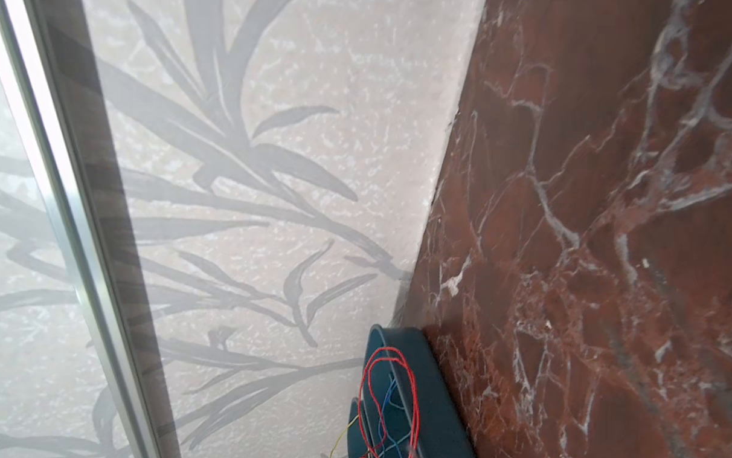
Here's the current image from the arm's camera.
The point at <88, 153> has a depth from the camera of 46 centimeters.
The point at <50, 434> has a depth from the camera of 68 centimeters.
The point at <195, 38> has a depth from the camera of 42 centimeters.
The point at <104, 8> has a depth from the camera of 39 centimeters.
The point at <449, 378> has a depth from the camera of 49 centimeters.
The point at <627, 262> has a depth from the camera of 24 centimeters.
